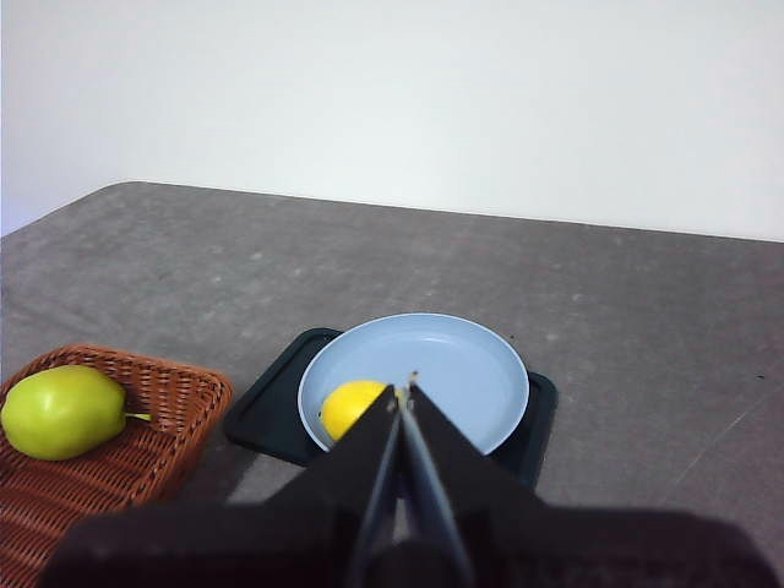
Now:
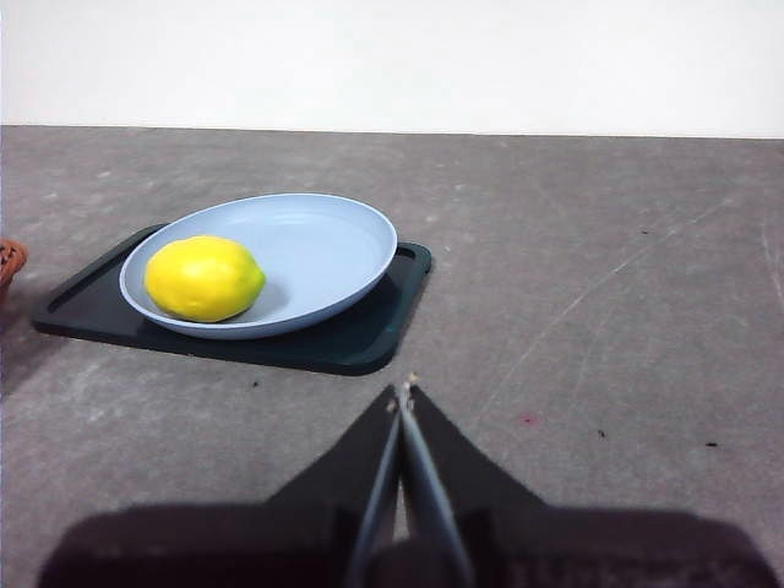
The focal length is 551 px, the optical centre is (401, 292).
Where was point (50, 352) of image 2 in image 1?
[245, 466]
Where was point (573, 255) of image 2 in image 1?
[692, 401]
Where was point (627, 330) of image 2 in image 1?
[743, 502]
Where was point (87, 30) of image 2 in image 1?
[239, 111]
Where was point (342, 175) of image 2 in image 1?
[465, 272]
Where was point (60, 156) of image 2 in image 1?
[216, 229]
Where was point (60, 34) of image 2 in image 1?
[215, 114]
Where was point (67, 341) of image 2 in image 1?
[256, 455]
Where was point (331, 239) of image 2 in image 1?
[465, 364]
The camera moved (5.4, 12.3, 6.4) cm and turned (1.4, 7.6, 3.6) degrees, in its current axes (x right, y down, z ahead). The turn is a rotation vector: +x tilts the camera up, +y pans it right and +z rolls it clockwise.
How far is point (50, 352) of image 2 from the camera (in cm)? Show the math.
In image 1: (245, 466)
Lens distortion: small
Without the rotation = (245, 466) rotated by (-1.4, -7.6, -3.6) degrees = (173, 502)
Disparity in y = 502 - 352 = 150 px
Pixels from centre = 502 - 292 = 210 px
Depth = (focal length * move down - pixels from centre * move ahead) / disparity = (551 * 12.3 - 210 * 6.4) / 150 = (6777.3 - 1344) / 150 = 5433.3 / 150 = 36.2 cm
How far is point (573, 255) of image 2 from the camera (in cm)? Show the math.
In image 1: (692, 401)
Lens distortion: small
Without the rotation = (692, 401) rotated by (-1.4, -7.6, -3.6) degrees = (611, 393)
Disparity in y = 393 - 255 = 138 px
Pixels from centre = 393 - 292 = 101 px
Depth = (focal length * move down - pixels from centre * move ahead) / disparity = (551 * 12.3 - 101 * 6.4) / 138 = (6777.3 - 646.4) / 138 = 6130.9 / 138 = 44.4 cm
